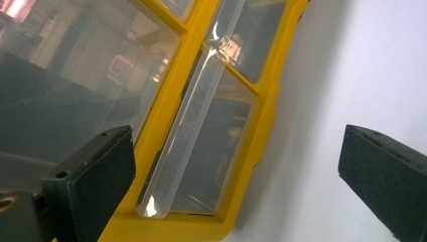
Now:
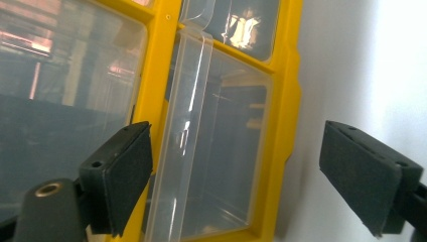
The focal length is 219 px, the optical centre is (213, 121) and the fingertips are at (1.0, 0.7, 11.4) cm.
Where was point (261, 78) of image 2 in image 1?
[248, 96]
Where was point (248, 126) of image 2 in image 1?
[228, 133]
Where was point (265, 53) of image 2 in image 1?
[254, 78]
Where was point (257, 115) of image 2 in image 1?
[238, 125]
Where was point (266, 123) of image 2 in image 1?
[244, 134]
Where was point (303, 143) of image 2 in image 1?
[270, 154]
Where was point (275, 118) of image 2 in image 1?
[252, 131]
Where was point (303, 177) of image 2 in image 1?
[265, 182]
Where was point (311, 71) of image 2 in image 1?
[286, 100]
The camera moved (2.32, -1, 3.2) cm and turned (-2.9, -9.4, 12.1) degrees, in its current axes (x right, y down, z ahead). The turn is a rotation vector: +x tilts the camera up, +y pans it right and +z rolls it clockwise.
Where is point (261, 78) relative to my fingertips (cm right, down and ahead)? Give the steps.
Match in image 1: (248, 96)
Lens distortion: small
With the camera's turn undone = (248, 96) rotated by (2.9, 9.4, -12.1) degrees = (279, 73)
Shift in x = 279 − 261 = 18 px
Pixels from centre = 279 − 213 = 66 px
Depth = (focal length × move right − pixels from centre × move ahead) ÷ shift = (219 × 2.32 − 66 × 3.2) ÷ 18 = (508.08 − 211.2) ÷ 18 = 296.88 ÷ 18 = 16.5 cm
Right of the camera = (x − centre x) × depth ÷ focal length = (261 − 213) × 16.5 ÷ 219 = 3.6 cm
Down from the camera = (y − centre y) × depth ÷ focal length = (78 − 121) × 16.5 ÷ 219 = -3.2 cm
From the fingertips = (right, down, depth) − fingertips = (3.6, -3.2, 16.5) − (1.0, 0.7, 11.4) = (2.6, -3.9, 5.1) cm
Would the fingertips close on that exact spot? no
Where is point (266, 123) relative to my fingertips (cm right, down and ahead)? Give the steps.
Match in image 1: (244, 134)
Lens distortion: small
With the camera's turn undone = (244, 134) rotated by (2.9, 9.4, -12.1) degrees = (283, 112)
Shift in x = 283 − 266 = 17 px
Pixels from centre = 283 − 213 = 70 px
Depth = (focal length × move right − pixels from centre × move ahead) ÷ shift = (219 × 2.32 − 70 × 3.2) ÷ 17 = (508.08 − 224) ÷ 17 = 284.08 ÷ 17 = 16.7 cm
Right of the camera = (x − centre x) × depth ÷ focal length = (266 − 213) × 16.7 ÷ 219 = 4.0 cm
Down from the camera = (y − centre y) × depth ÷ focal length = (123 − 121) × 16.7 ÷ 219 = 0.2 cm
From the fingertips = (right, down, depth) − fingertips = (4.0, 0.2, 16.7) − (1.0, 0.7, 11.4) = (3.0, -0.5, 5.3) cm
Would the fingertips close on that exact spot? no
